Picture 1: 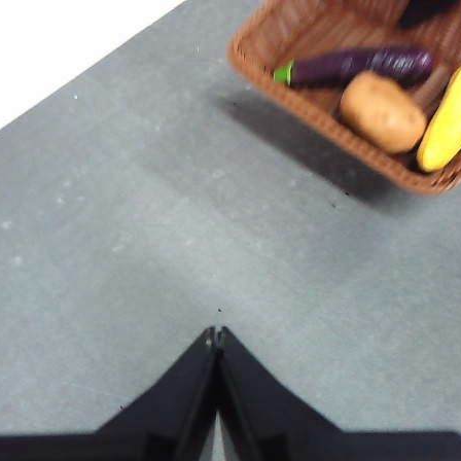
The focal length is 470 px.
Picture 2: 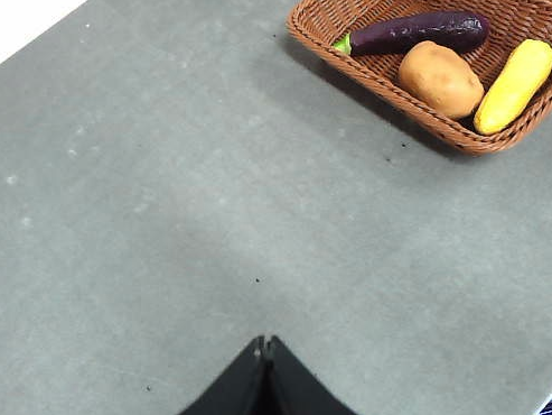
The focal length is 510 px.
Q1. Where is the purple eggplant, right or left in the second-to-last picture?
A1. right

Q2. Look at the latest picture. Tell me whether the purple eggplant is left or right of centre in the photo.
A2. right

